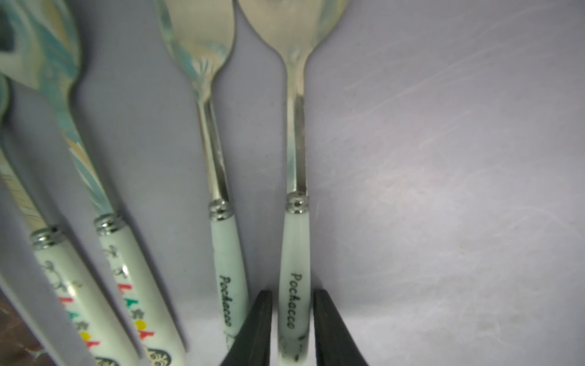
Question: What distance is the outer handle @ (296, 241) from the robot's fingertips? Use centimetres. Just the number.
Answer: 3.3

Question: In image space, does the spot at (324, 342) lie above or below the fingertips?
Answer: below

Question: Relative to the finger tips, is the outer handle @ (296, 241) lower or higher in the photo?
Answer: higher

